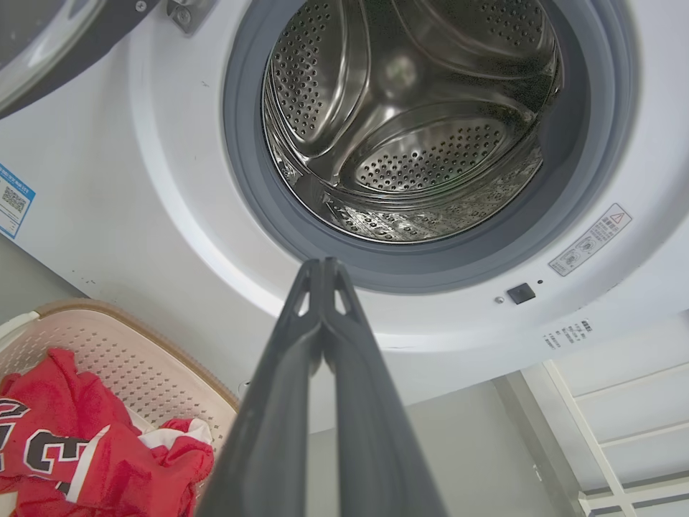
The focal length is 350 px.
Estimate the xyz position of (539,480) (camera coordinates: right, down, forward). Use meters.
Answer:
(0.761, 0.870, 1.417)

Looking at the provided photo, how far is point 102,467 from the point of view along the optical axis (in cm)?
34.9

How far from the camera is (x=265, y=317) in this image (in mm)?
448

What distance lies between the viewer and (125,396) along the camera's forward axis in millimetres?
454

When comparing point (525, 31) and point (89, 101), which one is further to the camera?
point (525, 31)

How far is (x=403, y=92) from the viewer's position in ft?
2.112

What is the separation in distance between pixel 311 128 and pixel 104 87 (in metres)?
0.455

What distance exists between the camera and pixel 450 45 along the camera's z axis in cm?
58.4

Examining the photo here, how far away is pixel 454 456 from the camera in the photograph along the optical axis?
41.38 inches

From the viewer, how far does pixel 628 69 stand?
0.256m

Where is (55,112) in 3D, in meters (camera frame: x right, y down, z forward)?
(-0.276, -0.140, 0.318)

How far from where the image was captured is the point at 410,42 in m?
0.588

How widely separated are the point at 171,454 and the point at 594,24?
0.560 metres

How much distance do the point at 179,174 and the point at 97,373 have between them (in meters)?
0.283

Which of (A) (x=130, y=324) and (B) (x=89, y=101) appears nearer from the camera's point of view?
(B) (x=89, y=101)

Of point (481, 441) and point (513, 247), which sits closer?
point (513, 247)

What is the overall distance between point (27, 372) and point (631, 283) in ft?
2.082

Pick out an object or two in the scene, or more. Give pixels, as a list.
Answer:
- white rack (678,422)
